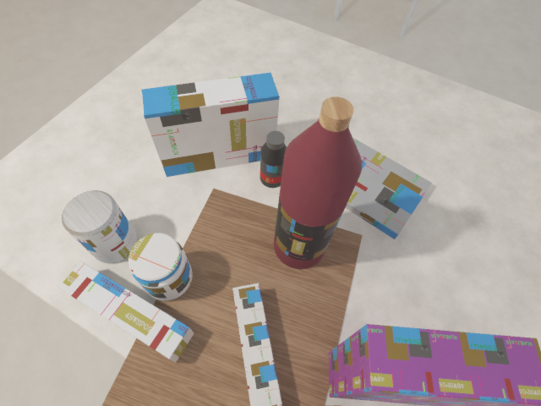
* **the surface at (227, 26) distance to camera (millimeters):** 898
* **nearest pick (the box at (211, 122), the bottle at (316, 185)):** bottle
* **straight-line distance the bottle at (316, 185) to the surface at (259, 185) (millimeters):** 295
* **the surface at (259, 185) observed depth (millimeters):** 649
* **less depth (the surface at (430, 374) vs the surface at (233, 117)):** surface at (430, 374)
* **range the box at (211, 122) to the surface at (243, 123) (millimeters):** 54
